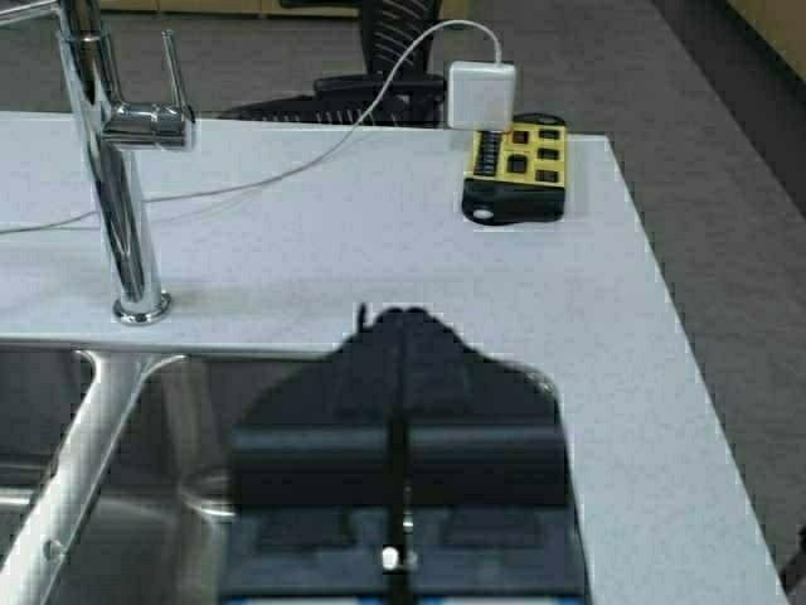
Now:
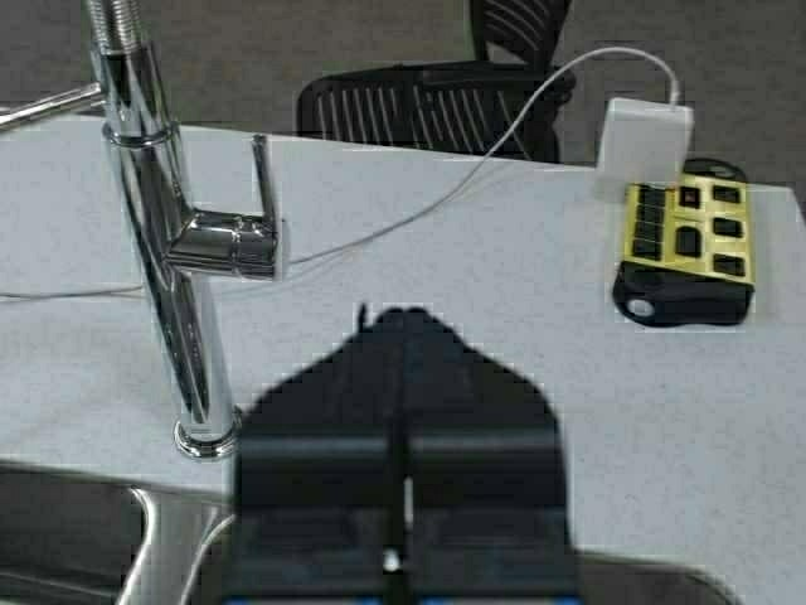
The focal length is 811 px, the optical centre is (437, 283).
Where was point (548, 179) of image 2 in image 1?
[410, 137]
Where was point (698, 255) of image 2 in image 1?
[524, 171]
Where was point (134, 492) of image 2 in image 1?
[82, 353]
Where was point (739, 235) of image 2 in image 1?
[557, 158]
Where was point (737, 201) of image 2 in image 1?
[556, 137]
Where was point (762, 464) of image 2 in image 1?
[570, 301]
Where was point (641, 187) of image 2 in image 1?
[482, 132]
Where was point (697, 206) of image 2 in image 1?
[525, 142]
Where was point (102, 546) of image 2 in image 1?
[58, 409]
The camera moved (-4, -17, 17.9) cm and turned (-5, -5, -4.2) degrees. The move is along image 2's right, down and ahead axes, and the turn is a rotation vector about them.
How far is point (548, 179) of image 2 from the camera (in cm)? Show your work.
Match in image 1: (410, 137)
Lens distortion: small
Corrected for the turn = (410, 137) rotated by (5, 5, 4.2) degrees = (495, 63)
Shift in y = 63 - 179 = -116 px
Pixels from centre = 63 - 283 = -220 px
Depth = (focal length · move down - pixels from centre · move ahead) / shift = (811 · (-17) - (-220) · 17.9) / (-116) = (-13787 - (-3938)) / (-116) = -9849 / (-116) = 84.9 cm
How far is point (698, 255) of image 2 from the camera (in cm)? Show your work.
Match in image 1: (524, 171)
Lens distortion: small
Corrected for the turn = (524, 171) rotated by (5, 5, 4.2) degrees = (609, 105)
Shift in y = 105 - 255 = -150 px
Pixels from centre = 105 - 283 = -178 px
Depth = (focal length · move down - pixels from centre · move ahead) / shift = (811 · (-17) - (-178) · 17.9) / (-150) = (-13787 - (-3186.2)) / (-150) = -10600.8 / (-150) = 70.7 cm
